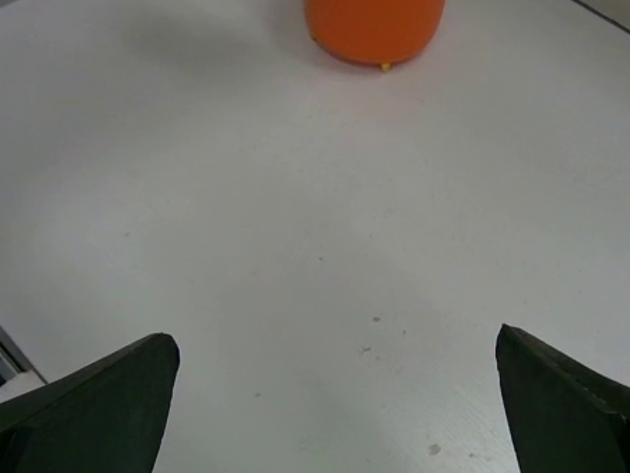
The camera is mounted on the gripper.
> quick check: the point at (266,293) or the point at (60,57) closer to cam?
the point at (266,293)
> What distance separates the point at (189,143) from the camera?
53.6 centimetres
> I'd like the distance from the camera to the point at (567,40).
63.6 centimetres
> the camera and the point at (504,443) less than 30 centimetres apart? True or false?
false
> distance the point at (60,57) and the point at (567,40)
55.1 centimetres
